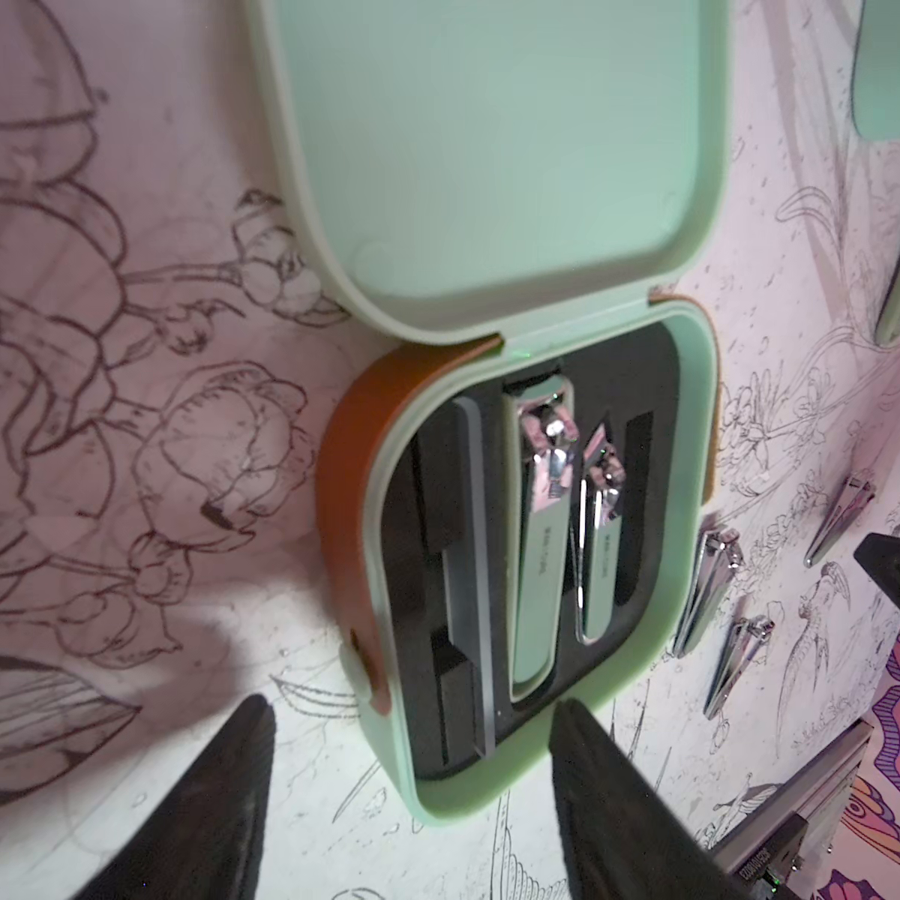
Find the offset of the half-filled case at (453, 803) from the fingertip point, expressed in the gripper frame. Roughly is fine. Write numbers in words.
right: one centimetre, down: four centimetres and forward: one centimetre
